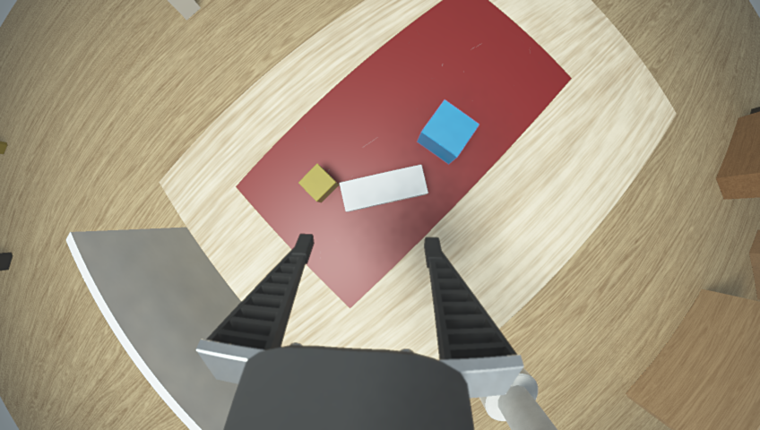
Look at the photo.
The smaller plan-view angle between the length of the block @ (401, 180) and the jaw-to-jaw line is 14 degrees.
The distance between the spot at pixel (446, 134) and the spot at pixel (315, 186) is 17 centimetres.
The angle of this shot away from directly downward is 1 degree.
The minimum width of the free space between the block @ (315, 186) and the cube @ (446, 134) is 12 centimetres.
